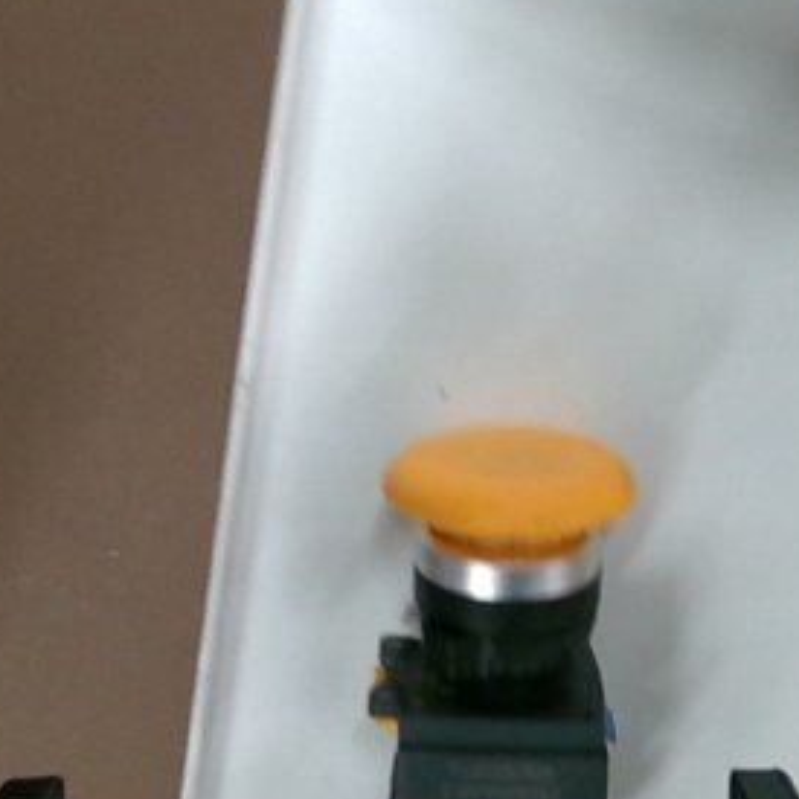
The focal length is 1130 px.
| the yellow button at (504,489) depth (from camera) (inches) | 7.2 |
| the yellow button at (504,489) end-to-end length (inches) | 1.6 |
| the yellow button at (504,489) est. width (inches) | 0.9 |
